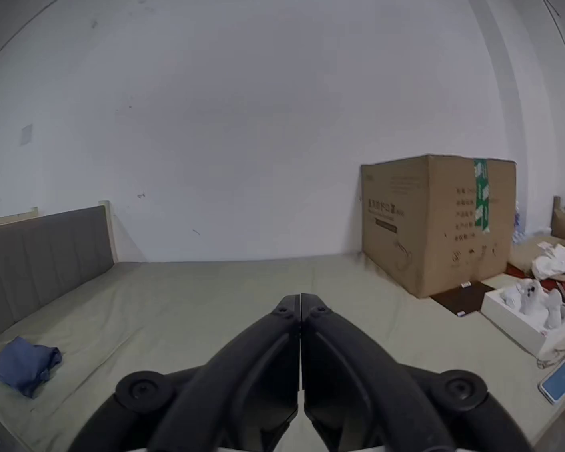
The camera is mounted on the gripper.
From this vantage point, how far off is the point at (272, 128)?
Options: 0.12 meters | 0.25 meters | 1.11 meters | 0.52 meters
-> 1.11 meters
Depth to the point at (313, 171), please.
Options: 1.81 meters | 1.17 meters
-> 1.17 meters
For this image, is the point at (166, 26) less than 0.5 meters away from the camera?
Options: Yes | No
-> No
